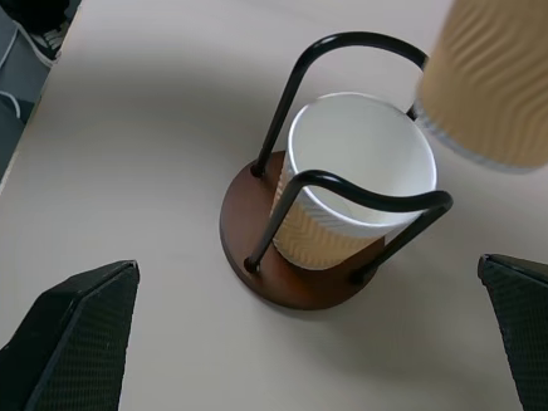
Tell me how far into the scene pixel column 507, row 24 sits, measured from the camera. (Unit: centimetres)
Maybe 14.3cm.
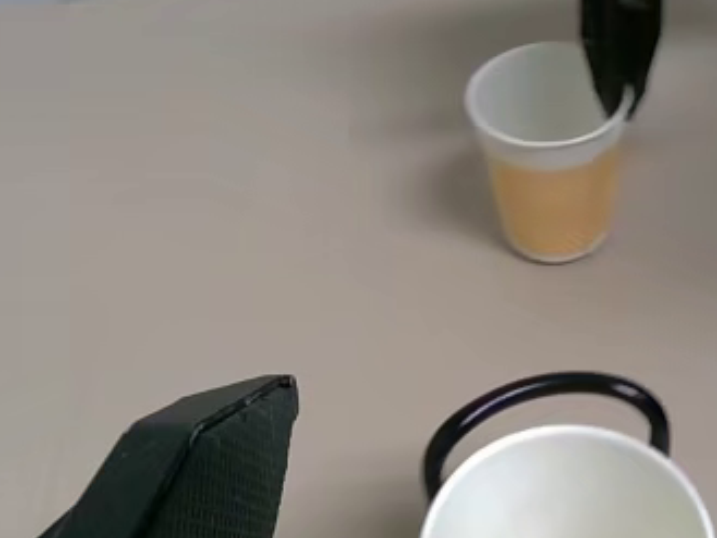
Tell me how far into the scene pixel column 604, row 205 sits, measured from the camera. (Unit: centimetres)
Maybe 38.9cm.
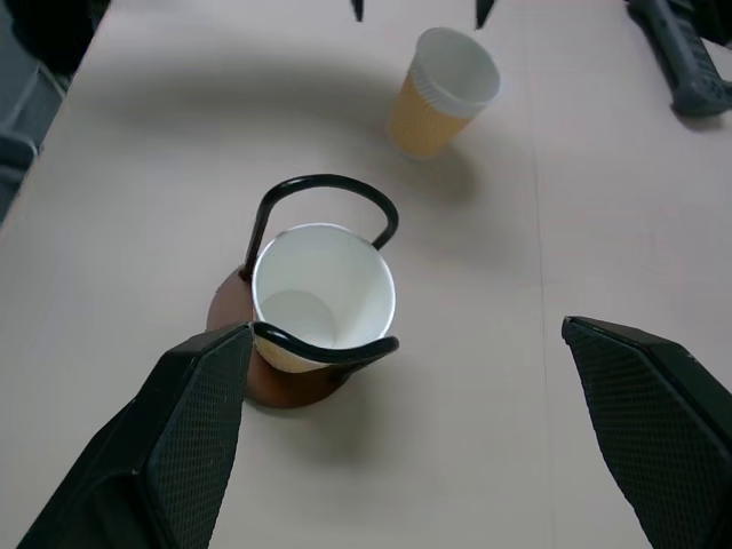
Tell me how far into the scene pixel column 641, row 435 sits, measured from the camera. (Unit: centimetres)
Maybe 7.6cm.
